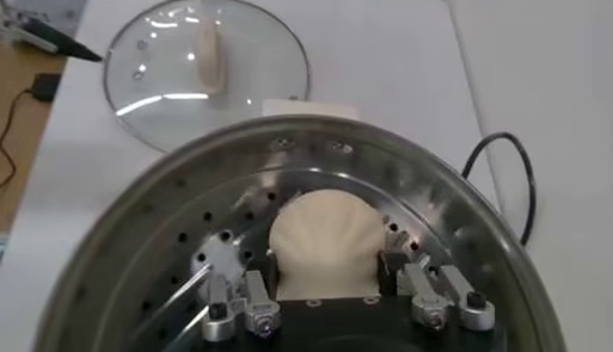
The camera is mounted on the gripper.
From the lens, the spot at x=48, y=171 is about 18.4 inches away.
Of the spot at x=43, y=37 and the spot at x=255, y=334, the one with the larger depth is the spot at x=43, y=37.
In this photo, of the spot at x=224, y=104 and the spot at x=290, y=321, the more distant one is the spot at x=224, y=104.
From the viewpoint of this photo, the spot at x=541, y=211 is 18.1 inches away.
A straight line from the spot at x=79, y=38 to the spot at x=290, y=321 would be 22.0 inches long.
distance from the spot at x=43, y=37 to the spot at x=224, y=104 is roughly 9.2 inches
